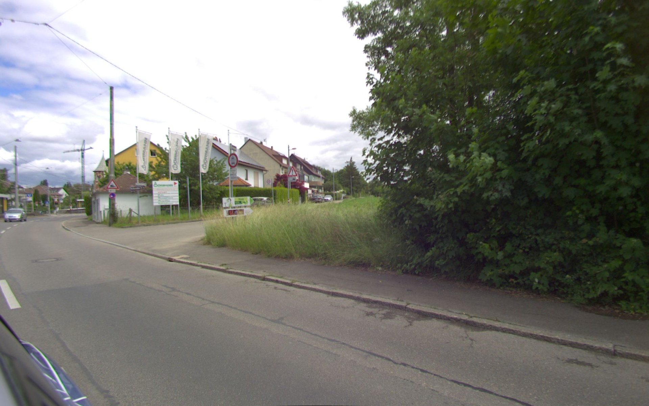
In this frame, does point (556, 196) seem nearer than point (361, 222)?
Yes

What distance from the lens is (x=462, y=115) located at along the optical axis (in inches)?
230

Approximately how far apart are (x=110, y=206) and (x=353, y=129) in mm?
28908

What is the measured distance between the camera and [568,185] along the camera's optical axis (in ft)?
16.4

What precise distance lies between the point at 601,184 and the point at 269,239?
7283mm

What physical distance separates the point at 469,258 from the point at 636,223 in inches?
93.6

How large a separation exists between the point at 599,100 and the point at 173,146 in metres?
27.7

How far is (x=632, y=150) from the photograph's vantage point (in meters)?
4.47

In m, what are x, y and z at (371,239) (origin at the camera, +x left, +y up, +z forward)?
(-1.41, -0.98, 9.12)

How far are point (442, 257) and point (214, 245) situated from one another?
25.6ft

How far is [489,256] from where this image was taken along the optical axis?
560 centimetres

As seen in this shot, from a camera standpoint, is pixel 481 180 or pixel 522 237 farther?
pixel 522 237

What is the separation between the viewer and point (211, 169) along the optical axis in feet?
106

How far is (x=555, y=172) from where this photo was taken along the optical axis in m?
4.98

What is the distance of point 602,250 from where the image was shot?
15.7 ft

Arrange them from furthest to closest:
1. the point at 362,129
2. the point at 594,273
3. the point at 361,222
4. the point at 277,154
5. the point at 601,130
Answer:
1. the point at 277,154
2. the point at 361,222
3. the point at 362,129
4. the point at 594,273
5. the point at 601,130

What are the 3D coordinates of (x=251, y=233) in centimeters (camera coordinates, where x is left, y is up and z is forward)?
(203, -94, 1018)

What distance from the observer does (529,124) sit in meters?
5.21

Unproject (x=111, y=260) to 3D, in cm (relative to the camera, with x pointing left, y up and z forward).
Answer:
(617, -169, 1001)

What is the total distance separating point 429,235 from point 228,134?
24772 millimetres

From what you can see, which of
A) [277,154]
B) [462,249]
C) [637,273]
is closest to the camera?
[637,273]

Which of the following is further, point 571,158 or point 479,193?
point 479,193

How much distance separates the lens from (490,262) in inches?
239
